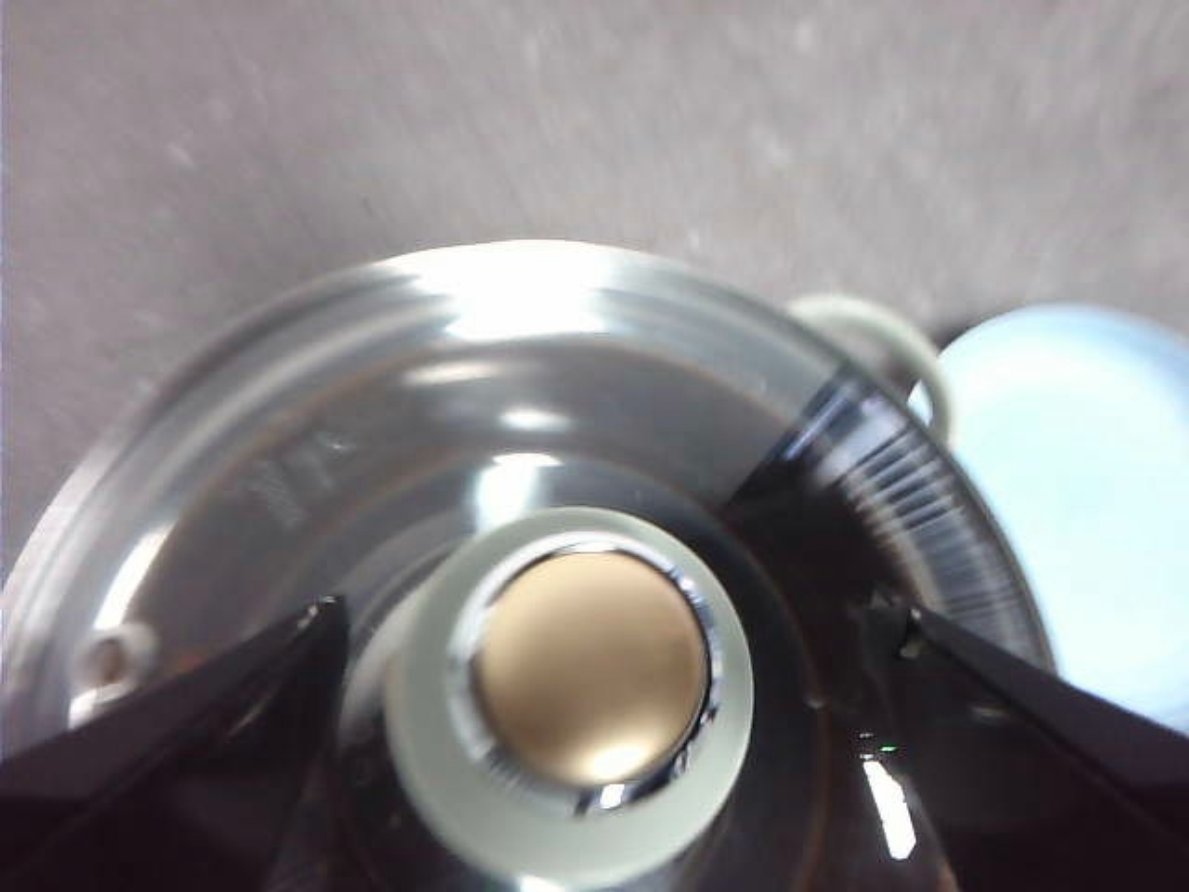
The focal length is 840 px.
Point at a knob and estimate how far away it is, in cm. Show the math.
Pixel: (578, 699)
Endpoints: (474, 673), (706, 662)
Apparent span = √((706 − 474)² + (673 − 662)²) = 232 px
Real span ≈ 3.8 cm
Depth = focal length × real span / apparent span = 840 × 3.8 / 232 = 13.8 cm
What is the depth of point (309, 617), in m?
0.119
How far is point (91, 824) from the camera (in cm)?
7.5
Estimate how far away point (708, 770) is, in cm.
14.1
